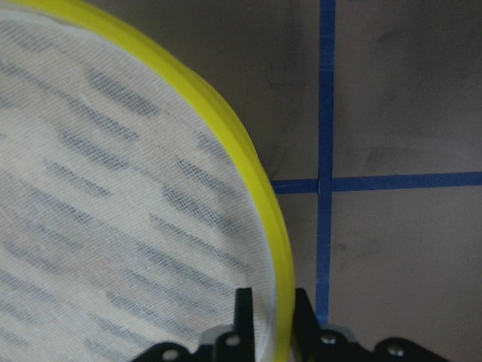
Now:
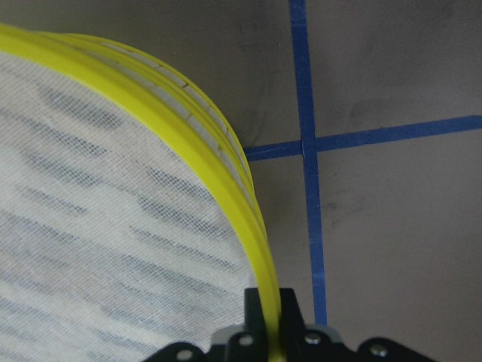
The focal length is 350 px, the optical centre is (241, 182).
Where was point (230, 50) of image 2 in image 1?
[259, 87]
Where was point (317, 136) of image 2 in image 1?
[334, 176]
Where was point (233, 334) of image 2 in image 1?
on the gripper
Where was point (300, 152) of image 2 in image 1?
[316, 190]
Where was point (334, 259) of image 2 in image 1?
[339, 301]
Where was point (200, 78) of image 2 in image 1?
hidden
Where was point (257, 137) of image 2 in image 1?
[275, 171]
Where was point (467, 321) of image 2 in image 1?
out of view
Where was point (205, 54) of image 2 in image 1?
[235, 88]
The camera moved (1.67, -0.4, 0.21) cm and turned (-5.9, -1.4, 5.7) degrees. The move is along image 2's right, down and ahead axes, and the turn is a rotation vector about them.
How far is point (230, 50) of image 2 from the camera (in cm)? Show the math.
In image 1: (259, 87)
Lens distortion: small
Corrected for the turn = (259, 87) rotated by (5.9, 1.4, -5.7) degrees = (257, 45)
Parallax in x = 257 - 230 = 27 px
Pixels from centre = 257 - 241 = 16 px
Depth = (focal length * move right - pixels from centre * move ahead) / parallax = (350 * 1.67 - 16 * 0.21) / 27 = (584.5 - 3.36) / 27 = 581.14 / 27 = 21.5 cm
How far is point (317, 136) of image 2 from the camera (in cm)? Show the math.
In image 1: (334, 176)
Lens distortion: small
Corrected for the turn = (334, 176) rotated by (5.9, 1.4, -5.7) degrees = (341, 130)
Parallax in x = 341 - 317 = 24 px
Pixels from centre = 341 - 241 = 100 px
Depth = (focal length * move right - pixels from centre * move ahead) / parallax = (350 * 1.67 - 100 * 0.21) / 24 = (584.5 - 21) / 24 = 563.5 / 24 = 23.5 cm
